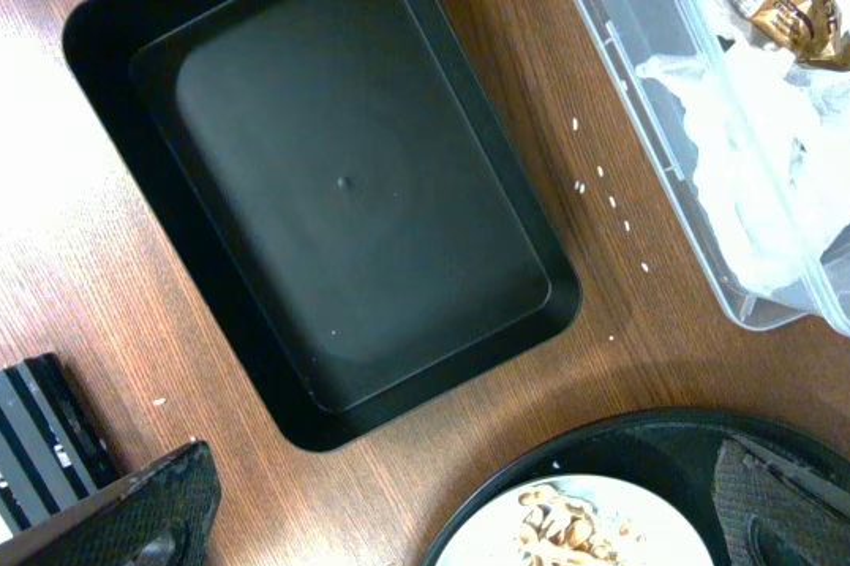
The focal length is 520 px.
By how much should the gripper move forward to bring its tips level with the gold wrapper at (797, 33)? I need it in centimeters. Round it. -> 25 centimeters
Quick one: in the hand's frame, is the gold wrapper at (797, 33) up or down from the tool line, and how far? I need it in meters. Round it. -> Up by 0.07 meters
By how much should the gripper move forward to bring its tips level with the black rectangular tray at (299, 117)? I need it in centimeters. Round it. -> 25 centimeters
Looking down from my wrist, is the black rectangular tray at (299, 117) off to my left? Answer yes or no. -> Yes
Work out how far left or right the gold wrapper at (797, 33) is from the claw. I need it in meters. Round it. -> Right by 0.19 meters
